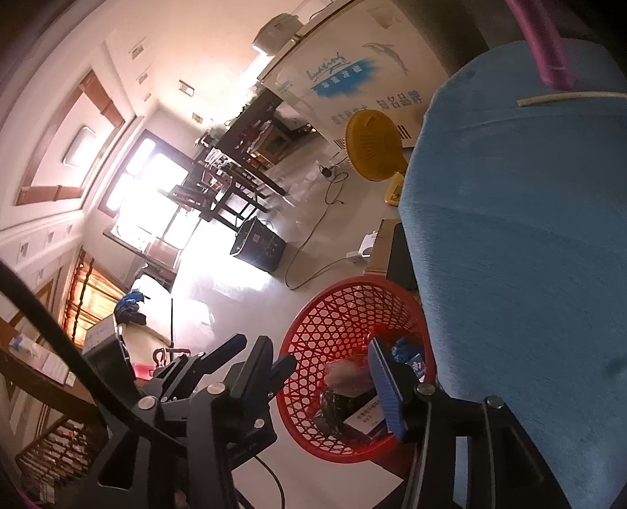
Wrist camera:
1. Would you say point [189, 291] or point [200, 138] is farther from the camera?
point [200, 138]
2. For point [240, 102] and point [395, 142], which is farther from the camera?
point [240, 102]
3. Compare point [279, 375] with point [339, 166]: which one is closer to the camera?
point [279, 375]
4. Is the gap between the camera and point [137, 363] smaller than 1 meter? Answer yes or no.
no
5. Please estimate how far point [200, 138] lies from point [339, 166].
4.22 meters
